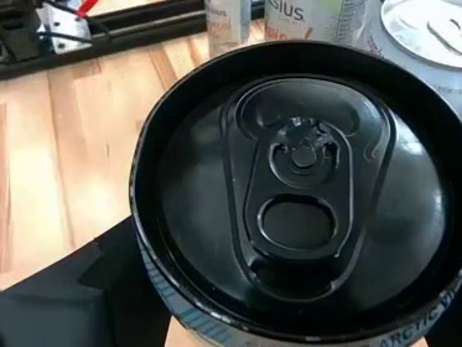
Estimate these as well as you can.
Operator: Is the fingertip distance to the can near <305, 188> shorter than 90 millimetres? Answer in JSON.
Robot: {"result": true}
